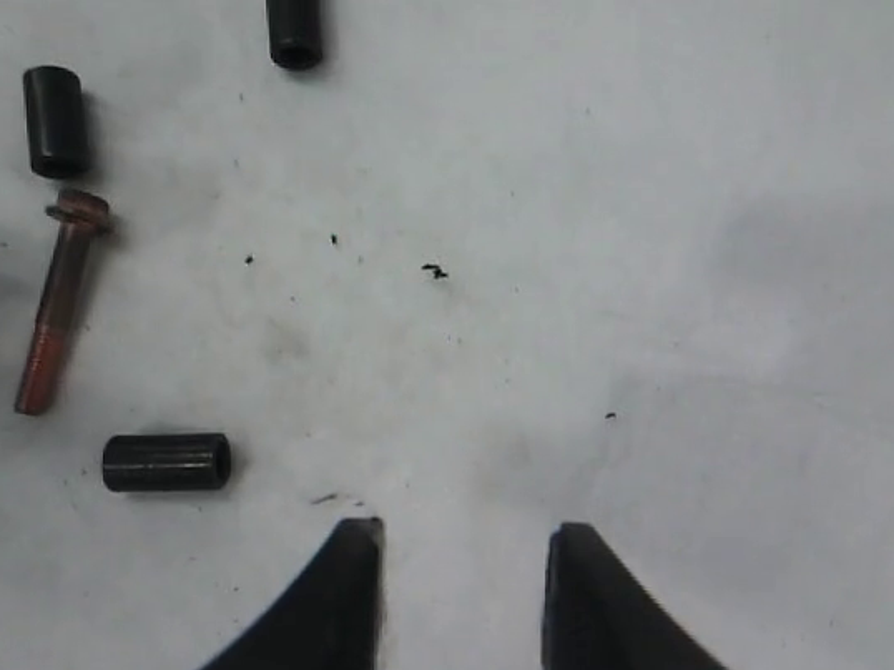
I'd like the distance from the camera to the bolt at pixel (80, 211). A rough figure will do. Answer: 27 centimeters
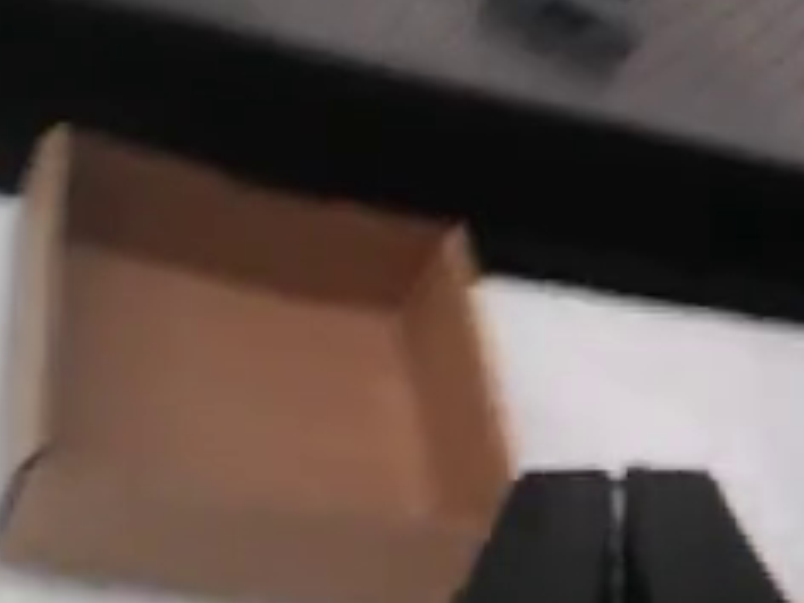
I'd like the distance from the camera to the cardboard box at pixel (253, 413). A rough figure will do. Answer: 57 centimeters
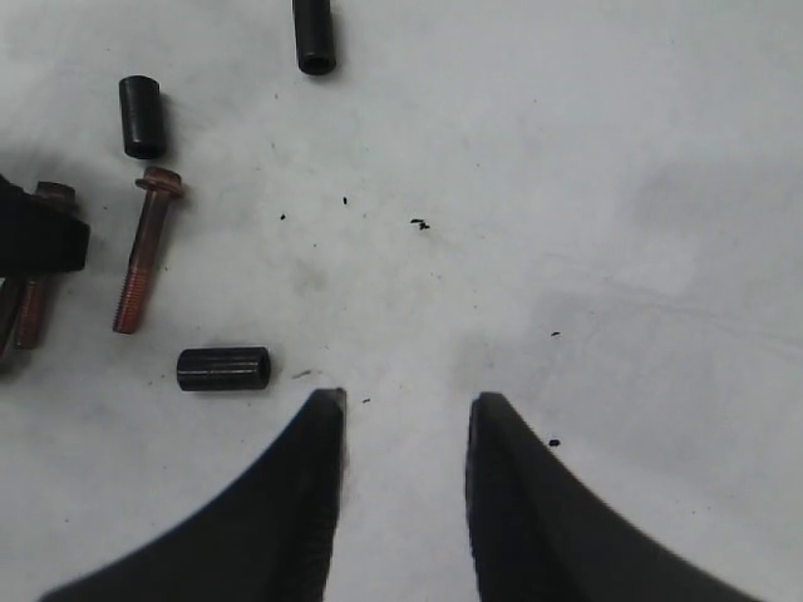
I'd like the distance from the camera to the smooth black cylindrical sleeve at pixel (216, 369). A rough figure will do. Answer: 25 centimeters
